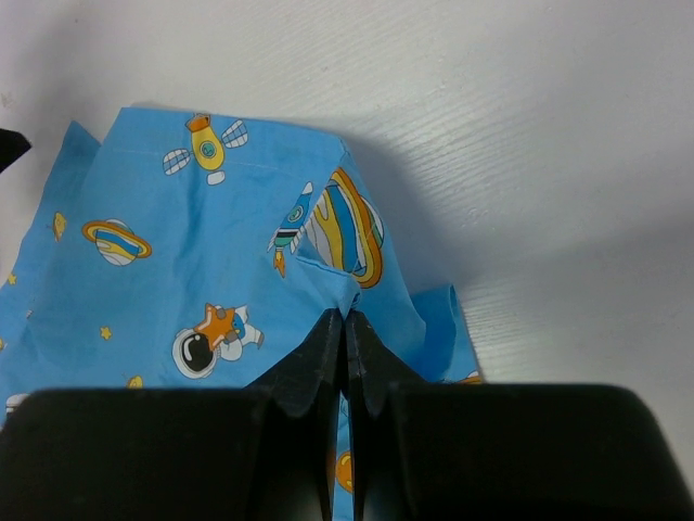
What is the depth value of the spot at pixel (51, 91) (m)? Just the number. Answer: 0.335
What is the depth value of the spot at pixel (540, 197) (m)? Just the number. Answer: 0.212
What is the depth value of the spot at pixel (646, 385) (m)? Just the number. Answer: 0.209
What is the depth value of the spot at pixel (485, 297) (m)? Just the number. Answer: 0.232
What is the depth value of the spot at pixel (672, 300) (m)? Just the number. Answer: 0.198
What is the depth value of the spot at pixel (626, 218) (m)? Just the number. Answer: 0.200
